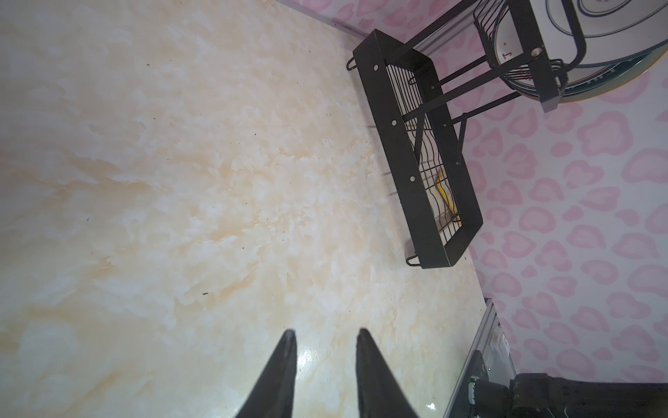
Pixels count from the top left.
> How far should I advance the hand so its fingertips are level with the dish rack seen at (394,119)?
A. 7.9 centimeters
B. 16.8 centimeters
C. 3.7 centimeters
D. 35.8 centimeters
D. 35.8 centimeters
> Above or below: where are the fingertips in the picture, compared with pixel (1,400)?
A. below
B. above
B. above
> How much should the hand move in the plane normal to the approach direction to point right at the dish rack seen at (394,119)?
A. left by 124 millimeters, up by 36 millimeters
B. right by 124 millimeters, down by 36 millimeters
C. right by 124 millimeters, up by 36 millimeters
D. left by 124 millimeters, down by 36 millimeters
C. right by 124 millimeters, up by 36 millimeters
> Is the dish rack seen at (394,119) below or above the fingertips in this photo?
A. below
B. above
B. above
